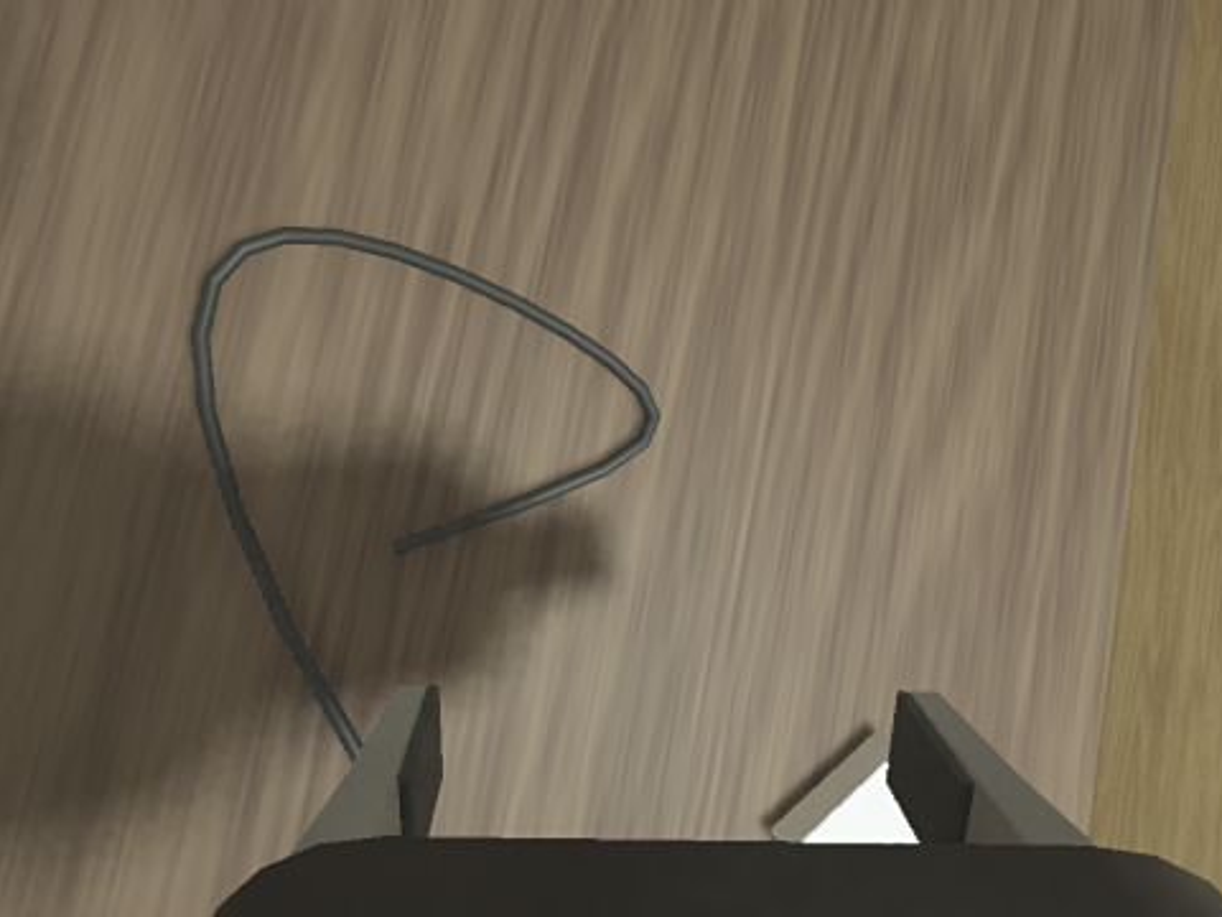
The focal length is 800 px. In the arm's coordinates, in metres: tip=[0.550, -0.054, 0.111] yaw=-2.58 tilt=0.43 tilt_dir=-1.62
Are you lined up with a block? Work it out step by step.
Block: pixel (851, 803)
Where the gripper would land: (557, 650)
Gap right in the image ≈ 0.075 m
Gap up in the image ≈ -0.039 m
Image right, in the arm's axes = (cos(yaw), sin(yaw)) = (cos(-2.58), sin(-2.58)) = (-0.846, -0.533)
Image up, in the arm's axes = (-sin(yaw), cos(yaw)) = (0.533, -0.846)
Move = gap right × image right + gap up × image up = 0.075 × (-0.846, -0.533) + (-0.039) × (0.533, -0.846) = (-0.084, -0.007) m
Target = tip + move = (0.550, -0.054) + (-0.084, -0.007) = (0.466, -0.061) m
Length of the move = √((-0.084)² + (-0.007)²) = 0.084 m
Lined up (within 0.02 m)? 0.084 ≥ 0.02, so no
